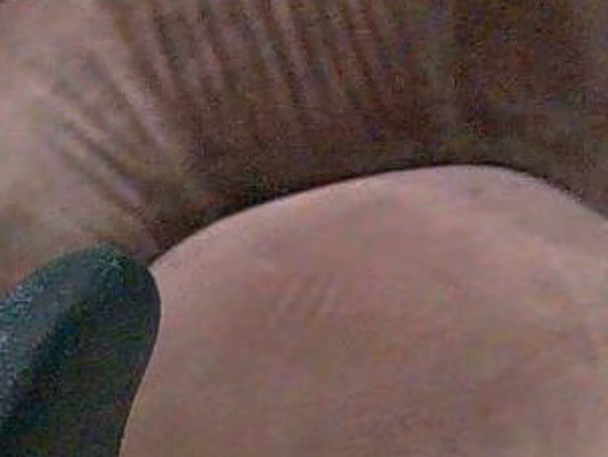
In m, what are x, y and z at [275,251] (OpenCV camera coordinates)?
(-0.029, 0.025, 0.878)

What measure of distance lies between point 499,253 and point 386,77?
25.6 centimetres

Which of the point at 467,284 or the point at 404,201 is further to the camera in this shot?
the point at 404,201

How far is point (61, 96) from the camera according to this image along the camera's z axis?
892mm

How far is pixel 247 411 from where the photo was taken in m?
0.687

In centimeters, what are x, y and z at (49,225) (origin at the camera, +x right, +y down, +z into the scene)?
(-26.3, -0.3, 86.6)

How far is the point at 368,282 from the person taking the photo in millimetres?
778

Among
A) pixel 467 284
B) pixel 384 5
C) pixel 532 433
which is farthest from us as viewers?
pixel 384 5

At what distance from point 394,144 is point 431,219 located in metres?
0.133

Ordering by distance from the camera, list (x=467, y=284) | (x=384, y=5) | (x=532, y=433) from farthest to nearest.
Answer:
(x=384, y=5), (x=467, y=284), (x=532, y=433)

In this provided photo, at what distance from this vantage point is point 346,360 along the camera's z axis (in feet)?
2.284

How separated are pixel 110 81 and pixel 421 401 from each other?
50.6 cm

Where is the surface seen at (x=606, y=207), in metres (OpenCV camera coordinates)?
(0.292, -0.020, 0.777)

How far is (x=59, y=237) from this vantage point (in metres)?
0.873

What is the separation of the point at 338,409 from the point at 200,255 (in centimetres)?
32.9

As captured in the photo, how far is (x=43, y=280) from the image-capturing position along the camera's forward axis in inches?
3.59

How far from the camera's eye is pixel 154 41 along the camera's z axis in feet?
3.028

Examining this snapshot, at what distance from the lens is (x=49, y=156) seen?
0.876 metres

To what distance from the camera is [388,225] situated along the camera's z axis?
0.859 meters

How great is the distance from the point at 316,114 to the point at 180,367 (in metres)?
0.340

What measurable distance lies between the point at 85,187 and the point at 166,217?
0.348ft

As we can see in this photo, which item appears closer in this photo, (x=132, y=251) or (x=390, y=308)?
(x=390, y=308)

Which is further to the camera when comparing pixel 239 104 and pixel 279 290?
pixel 239 104
